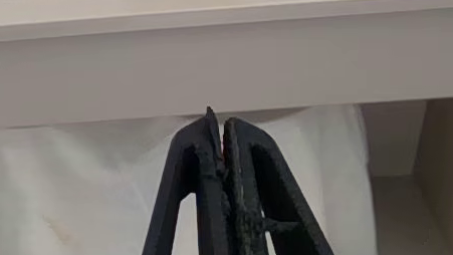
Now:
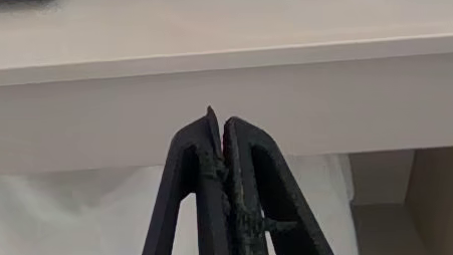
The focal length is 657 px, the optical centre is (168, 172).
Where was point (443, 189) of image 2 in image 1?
[450, 156]
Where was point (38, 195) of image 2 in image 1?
[81, 153]
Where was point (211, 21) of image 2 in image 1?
out of view
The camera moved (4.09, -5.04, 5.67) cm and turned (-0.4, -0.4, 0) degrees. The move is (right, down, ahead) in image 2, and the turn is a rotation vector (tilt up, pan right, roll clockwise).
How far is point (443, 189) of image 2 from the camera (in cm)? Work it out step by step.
Match in image 1: (450, 156)
Lens distortion: small
Without the rotation = (450, 156) rotated by (0.4, 0.4, 0) degrees = (456, 151)
Shift in y = 151 − 189 = -38 px
Pixels from centre = 151 − 172 = -21 px
Depth = (focal length × move down − pixels from centre × move ahead) ÷ shift = (657 × (-5.04) − (-21) × 5.67) ÷ (-38) = (-3311.28 − (-119.07)) ÷ (-38) = -3192.21 ÷ (-38) = 84.0 cm
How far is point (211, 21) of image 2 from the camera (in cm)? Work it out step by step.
Match in image 1: out of view, so can't triangulate
Depth ≈ 48.1 cm
